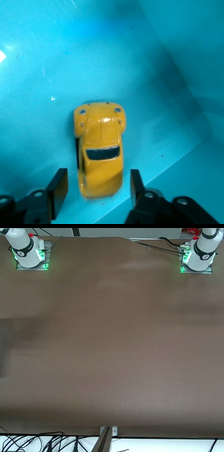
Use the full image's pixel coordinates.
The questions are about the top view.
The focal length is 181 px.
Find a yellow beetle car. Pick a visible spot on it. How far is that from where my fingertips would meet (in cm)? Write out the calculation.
Where the fingertips would meet: at (99, 178), depth ≈ 16.4 cm
Yellow beetle car: at (100, 151), depth ≈ 15.5 cm
Ahead = object depth − fingertip depth = 15.5 − 16.4 = -0.9 cm
Right of the fingertips ≈ 0.1 cm
Down from the fingertips ≈ -2.6 cm
Straight-line distance = √(ahead² + right² + down²) = √((-0.9)² + 0.1² + (-2.6)²) = 2.8 cm
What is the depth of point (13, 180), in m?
0.19
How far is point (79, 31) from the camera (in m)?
0.16
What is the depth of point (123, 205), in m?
0.22
